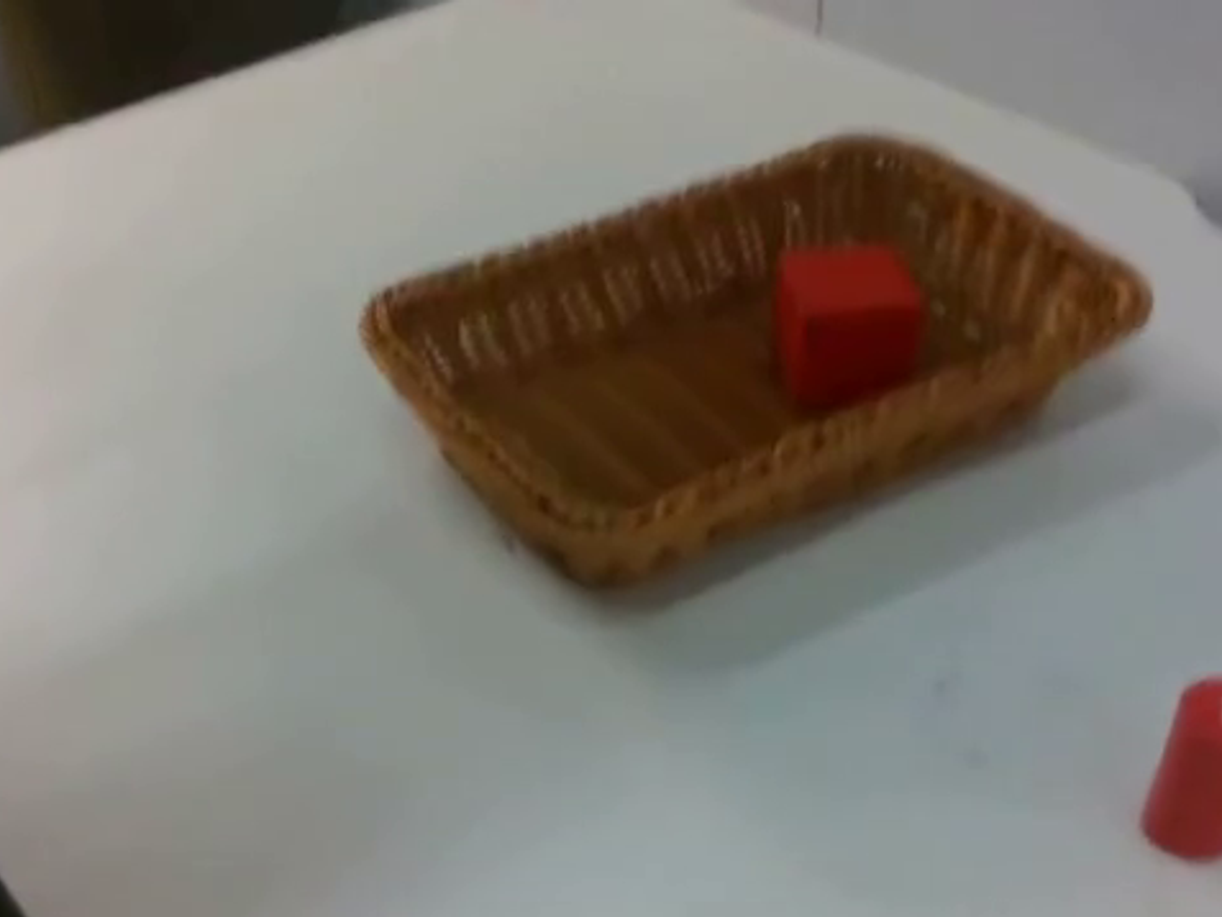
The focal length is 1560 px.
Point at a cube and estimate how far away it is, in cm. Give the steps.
Location: (849, 321)
Endpoints: (777, 329), (923, 329)
Span in the image = 923 - 777 = 146 px
Real span ≈ 6.0 cm
Distance = focal length · real span / span in the image = 1560 · 6.0 / 146 = 64.1 cm
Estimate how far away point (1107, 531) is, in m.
0.62
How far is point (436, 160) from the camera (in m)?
0.90
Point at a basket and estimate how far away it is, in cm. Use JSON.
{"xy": [526, 411], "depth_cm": 69.0}
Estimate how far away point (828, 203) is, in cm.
75.2
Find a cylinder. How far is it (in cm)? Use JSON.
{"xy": [1210, 764], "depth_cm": 47.3}
